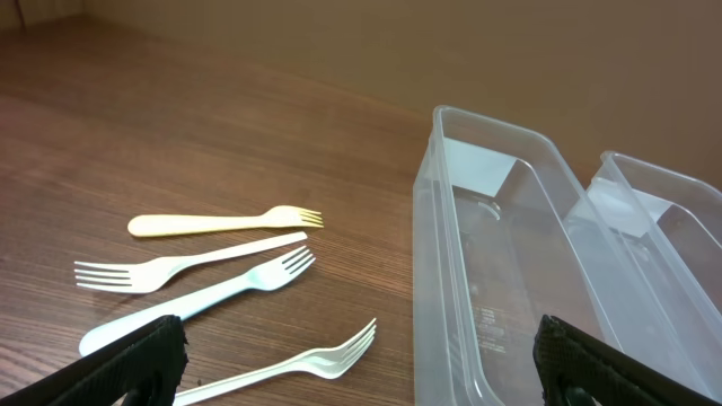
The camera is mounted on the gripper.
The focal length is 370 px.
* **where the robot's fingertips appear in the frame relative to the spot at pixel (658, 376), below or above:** above
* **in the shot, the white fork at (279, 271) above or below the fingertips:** above
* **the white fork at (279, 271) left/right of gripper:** left
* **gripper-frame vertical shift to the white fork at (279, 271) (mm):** down: 104
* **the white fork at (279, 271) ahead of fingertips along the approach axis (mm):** 167
